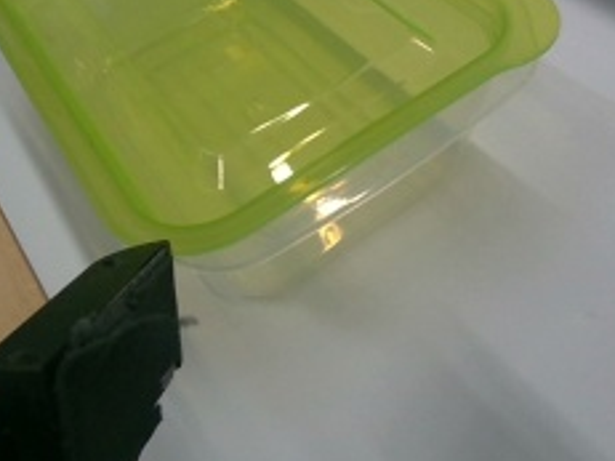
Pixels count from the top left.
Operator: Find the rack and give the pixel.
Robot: no rack in view
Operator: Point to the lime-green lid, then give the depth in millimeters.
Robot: (251, 67), 198 millimetres
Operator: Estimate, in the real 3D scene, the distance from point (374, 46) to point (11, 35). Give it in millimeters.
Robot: 117
